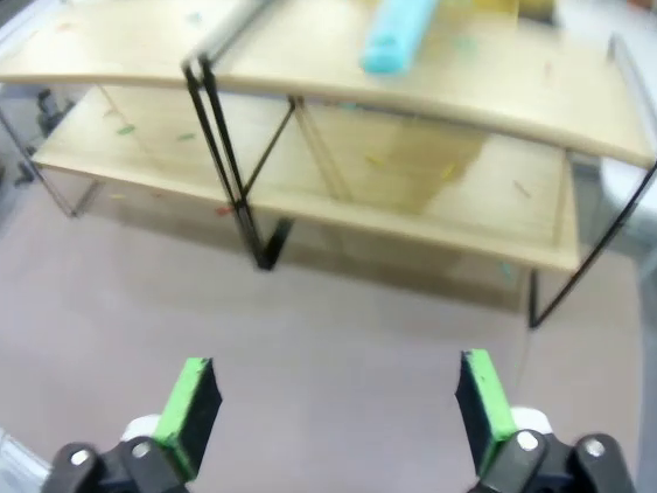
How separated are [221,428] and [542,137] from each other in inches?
19.35

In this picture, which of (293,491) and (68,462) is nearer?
(68,462)

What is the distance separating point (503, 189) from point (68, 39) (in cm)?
58.8

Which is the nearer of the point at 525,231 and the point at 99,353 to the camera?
the point at 525,231

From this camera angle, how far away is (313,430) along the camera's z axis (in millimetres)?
496

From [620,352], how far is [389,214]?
1.369 feet

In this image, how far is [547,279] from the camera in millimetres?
583

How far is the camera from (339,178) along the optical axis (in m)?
0.500

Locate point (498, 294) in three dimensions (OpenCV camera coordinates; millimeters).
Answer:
(249, 71, 578)

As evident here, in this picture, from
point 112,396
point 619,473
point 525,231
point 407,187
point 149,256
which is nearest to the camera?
point 619,473

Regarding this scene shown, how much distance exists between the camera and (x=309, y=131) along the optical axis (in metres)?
0.550

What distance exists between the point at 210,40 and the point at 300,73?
0.399 feet

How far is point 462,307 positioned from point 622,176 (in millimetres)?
490

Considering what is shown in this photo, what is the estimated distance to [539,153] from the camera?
513 mm

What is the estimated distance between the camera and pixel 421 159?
512 mm

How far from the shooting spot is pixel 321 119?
0.563 m

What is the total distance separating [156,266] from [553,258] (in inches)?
22.32

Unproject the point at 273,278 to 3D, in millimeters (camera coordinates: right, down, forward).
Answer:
(-81, 47, 614)

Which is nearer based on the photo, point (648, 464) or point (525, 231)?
point (525, 231)

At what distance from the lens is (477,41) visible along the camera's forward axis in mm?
358

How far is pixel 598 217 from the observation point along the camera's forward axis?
152.5 centimetres

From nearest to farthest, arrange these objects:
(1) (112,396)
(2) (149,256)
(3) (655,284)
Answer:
(1) (112,396) < (2) (149,256) < (3) (655,284)

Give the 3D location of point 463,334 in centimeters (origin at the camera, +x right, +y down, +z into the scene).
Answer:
(18.6, 12.1, 55.0)
